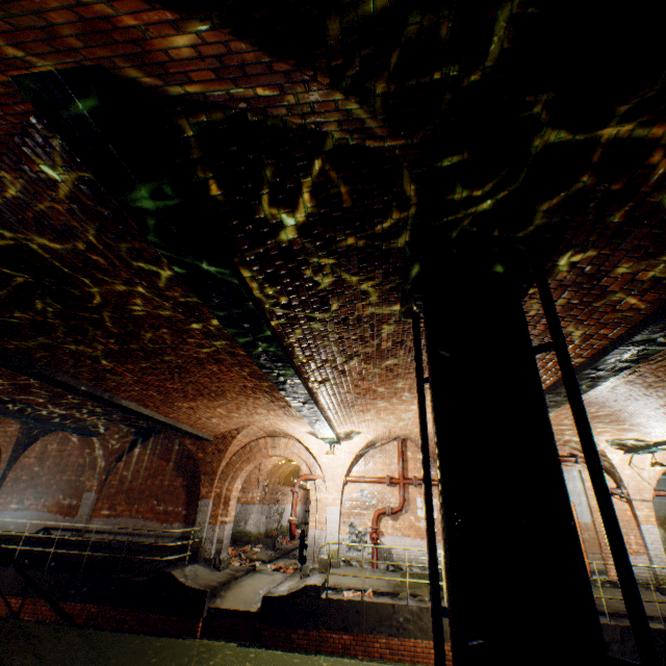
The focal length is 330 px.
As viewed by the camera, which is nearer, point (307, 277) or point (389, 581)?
point (307, 277)

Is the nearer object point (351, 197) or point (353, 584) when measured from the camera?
point (351, 197)

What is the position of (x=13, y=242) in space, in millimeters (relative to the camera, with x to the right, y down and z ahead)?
(-3617, -1017, 3764)

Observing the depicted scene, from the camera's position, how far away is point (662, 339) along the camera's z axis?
400cm

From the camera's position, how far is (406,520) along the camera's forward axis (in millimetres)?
11945

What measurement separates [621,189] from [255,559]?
58.9 feet

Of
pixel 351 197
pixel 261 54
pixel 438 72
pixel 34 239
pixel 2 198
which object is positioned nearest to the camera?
pixel 261 54

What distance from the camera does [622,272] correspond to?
3371 millimetres

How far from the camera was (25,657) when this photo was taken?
379 inches

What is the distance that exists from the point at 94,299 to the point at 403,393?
635 centimetres

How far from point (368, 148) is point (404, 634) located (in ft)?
37.3

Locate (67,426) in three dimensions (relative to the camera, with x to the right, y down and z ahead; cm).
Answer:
(-982, 344, 1230)

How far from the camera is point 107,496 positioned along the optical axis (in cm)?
1362

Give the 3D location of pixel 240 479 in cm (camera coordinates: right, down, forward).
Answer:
(-378, 600, 1366)

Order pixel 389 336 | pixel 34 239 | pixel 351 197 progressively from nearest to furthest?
pixel 351 197 → pixel 34 239 → pixel 389 336

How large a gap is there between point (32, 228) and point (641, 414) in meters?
12.4

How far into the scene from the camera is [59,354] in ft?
20.4

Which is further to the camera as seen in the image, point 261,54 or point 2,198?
point 2,198

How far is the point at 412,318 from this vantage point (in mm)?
4387

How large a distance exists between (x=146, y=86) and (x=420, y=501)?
44.1 feet

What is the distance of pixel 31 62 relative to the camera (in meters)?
1.68

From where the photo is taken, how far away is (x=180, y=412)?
1004 cm

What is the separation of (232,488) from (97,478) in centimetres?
578
